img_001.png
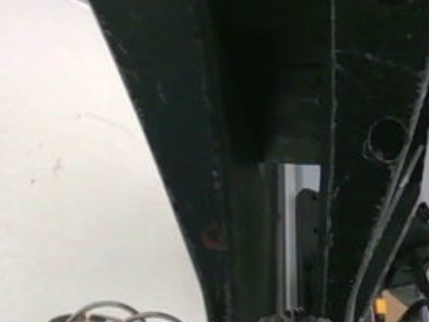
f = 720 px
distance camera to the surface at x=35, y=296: 495 mm
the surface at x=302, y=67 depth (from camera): 174 mm
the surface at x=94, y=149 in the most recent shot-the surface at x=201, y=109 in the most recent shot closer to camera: the surface at x=201, y=109 in the most recent shot
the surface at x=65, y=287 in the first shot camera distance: 509 mm
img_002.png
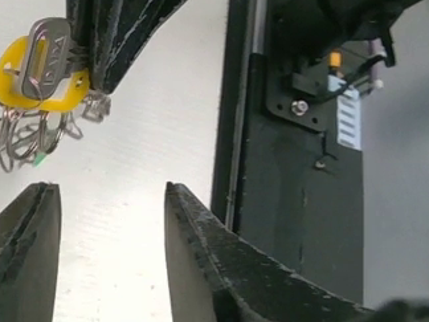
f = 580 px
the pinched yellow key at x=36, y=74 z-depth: 164 mm
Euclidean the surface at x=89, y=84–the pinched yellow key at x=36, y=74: 30 mm
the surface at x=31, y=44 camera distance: 159 mm
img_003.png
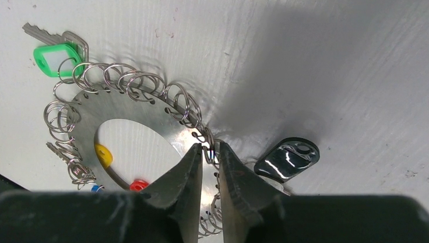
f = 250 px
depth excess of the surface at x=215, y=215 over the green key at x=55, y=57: 32 mm
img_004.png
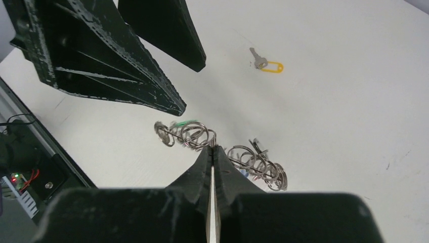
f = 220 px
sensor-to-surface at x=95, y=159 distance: 468 mm
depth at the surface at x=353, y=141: 405 mm
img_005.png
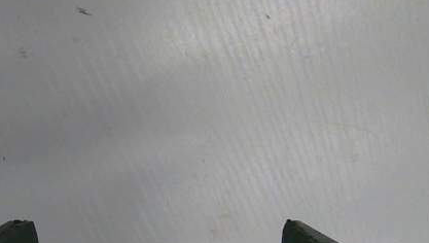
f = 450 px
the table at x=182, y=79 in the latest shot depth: 227 mm
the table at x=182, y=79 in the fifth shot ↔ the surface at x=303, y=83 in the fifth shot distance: 62 mm
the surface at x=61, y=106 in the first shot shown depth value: 619 mm
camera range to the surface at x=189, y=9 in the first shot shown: 141 mm
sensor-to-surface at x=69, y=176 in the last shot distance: 228 mm
